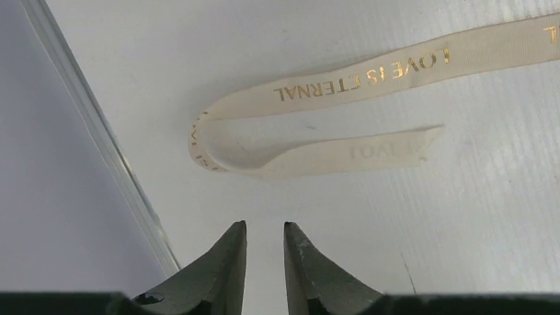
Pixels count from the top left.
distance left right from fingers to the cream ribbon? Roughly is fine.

14 centimeters right

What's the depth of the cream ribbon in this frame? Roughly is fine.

About 19 centimeters

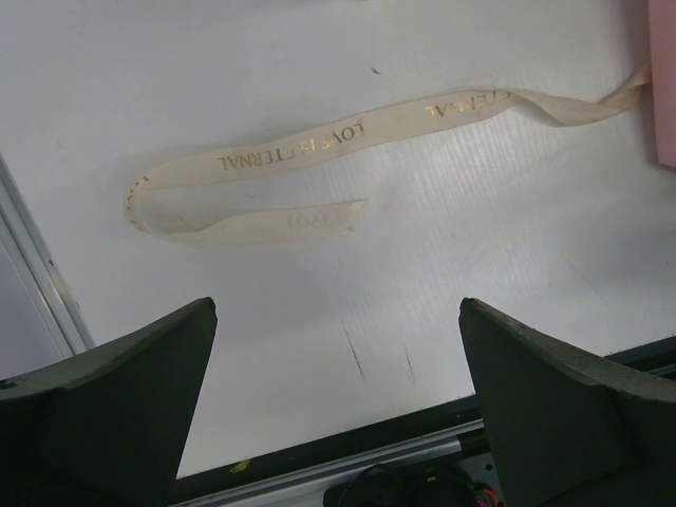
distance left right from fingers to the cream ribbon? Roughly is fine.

7 centimeters right

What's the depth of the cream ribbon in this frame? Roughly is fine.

About 30 centimeters

